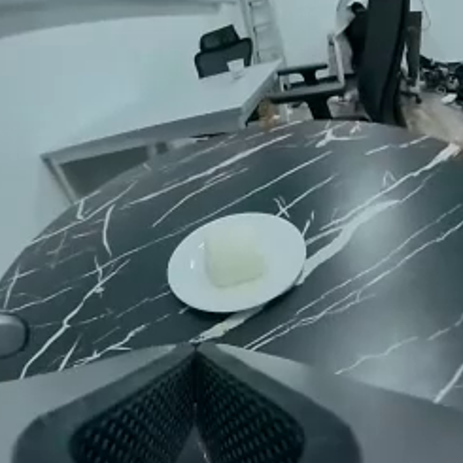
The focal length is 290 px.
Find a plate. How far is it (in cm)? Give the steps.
Pixel: (193, 276)
Edge pixels: (167, 276), (304, 251)
Apparent span = √((304 − 167)² + (276 − 251)²) = 139 px
Real span ≈ 15.2 cm
Distance = focal length × real span ÷ apparent span = 290 × 15.2 ÷ 139 = 31.7 cm
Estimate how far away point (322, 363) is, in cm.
18.6
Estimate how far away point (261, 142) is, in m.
0.595
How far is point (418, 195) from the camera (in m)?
0.302
